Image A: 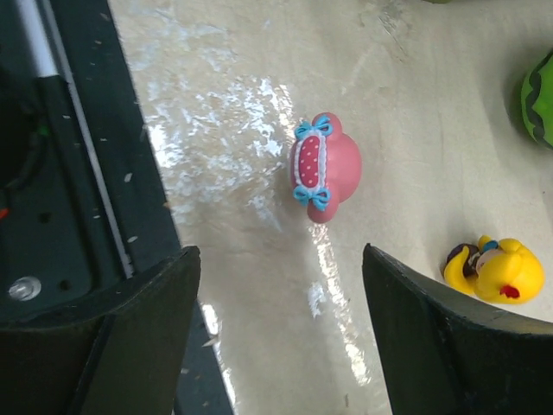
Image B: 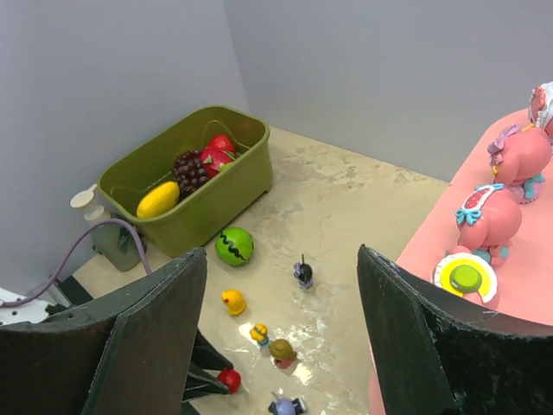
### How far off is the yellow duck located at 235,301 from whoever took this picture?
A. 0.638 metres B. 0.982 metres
A.

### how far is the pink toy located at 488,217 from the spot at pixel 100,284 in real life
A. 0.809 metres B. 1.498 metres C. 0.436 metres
A.

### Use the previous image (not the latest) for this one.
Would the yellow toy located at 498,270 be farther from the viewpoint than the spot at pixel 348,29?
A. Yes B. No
B.

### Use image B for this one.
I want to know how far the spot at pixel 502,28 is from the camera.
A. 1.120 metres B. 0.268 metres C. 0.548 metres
C.

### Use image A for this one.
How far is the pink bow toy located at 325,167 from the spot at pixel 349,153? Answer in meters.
0.017 metres

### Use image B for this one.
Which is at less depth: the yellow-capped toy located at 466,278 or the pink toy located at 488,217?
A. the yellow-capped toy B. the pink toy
A.

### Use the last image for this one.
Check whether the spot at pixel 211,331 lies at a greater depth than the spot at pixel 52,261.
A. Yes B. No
B.

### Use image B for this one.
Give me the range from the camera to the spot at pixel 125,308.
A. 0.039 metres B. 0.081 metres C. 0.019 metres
B.

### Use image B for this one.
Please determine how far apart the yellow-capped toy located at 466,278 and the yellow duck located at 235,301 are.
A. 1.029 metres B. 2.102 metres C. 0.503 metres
C.

